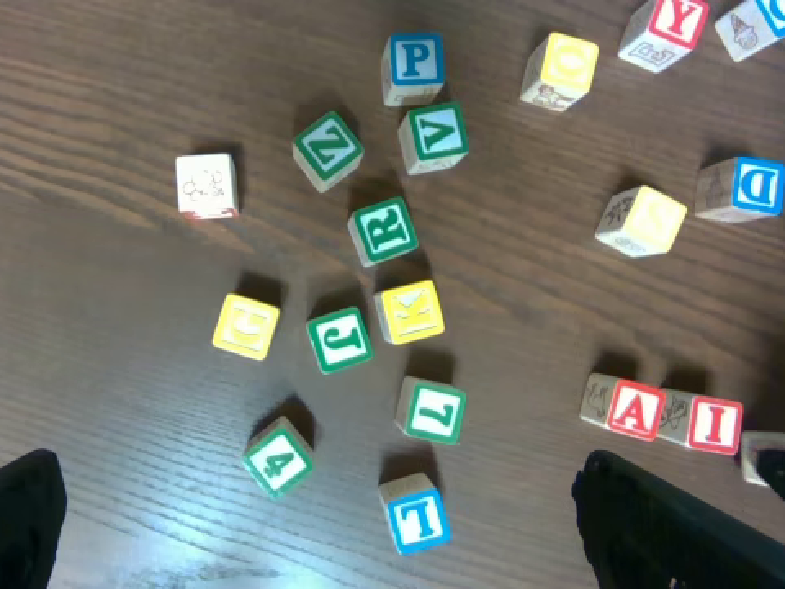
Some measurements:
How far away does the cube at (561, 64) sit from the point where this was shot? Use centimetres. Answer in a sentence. From the viewpoint of this photo, the cube at (561, 64) is 29.9 cm away.
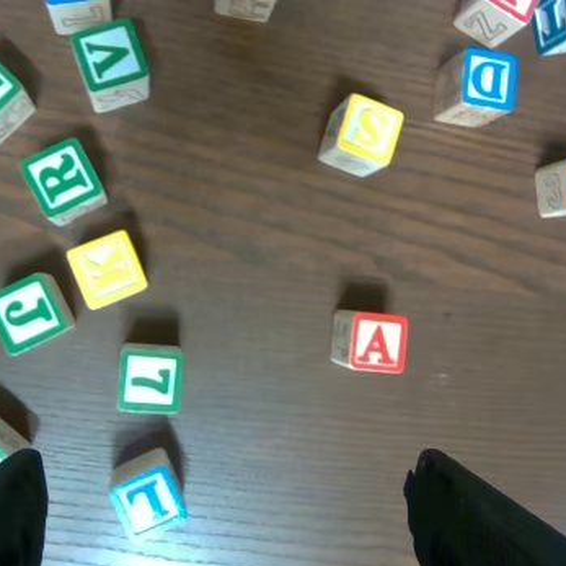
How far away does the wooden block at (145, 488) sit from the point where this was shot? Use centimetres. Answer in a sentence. From the viewpoint of this photo, the wooden block at (145, 488) is 25.3 cm away.
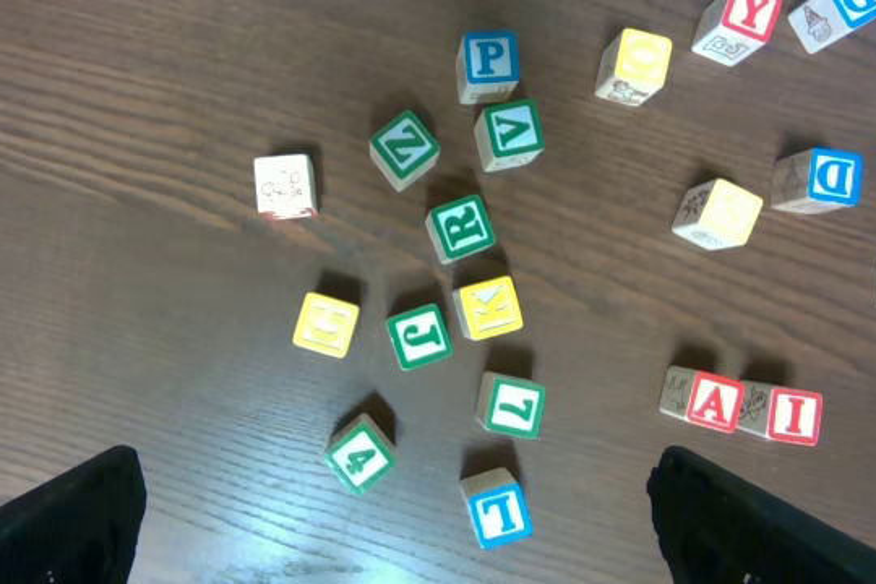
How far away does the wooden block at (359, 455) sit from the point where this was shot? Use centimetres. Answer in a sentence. From the viewpoint of this photo, the wooden block at (359, 455) is 28.8 cm away.
